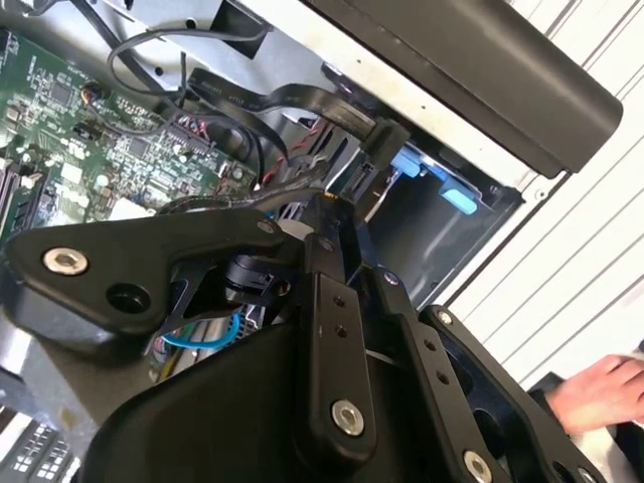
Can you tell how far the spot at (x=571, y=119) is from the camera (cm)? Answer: It's about 14.4 centimetres away.
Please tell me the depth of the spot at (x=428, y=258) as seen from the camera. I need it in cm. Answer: The camera is 21.0 centimetres from the spot at (x=428, y=258).
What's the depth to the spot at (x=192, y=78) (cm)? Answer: 16.1 centimetres.
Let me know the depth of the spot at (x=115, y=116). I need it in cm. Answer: Depth: 28.4 centimetres.
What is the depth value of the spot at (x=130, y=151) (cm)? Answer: 29.4 centimetres from the camera.
